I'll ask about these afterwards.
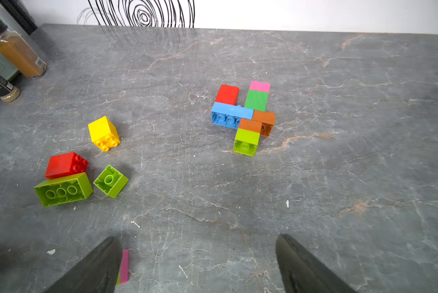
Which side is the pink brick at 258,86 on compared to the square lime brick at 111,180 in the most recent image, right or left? right
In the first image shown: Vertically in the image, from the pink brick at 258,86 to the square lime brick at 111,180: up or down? down
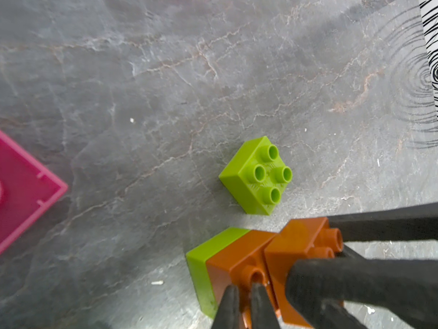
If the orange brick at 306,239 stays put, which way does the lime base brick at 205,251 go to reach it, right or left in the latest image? right
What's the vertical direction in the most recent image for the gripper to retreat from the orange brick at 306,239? down
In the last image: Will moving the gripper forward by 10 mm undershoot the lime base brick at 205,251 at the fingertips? yes
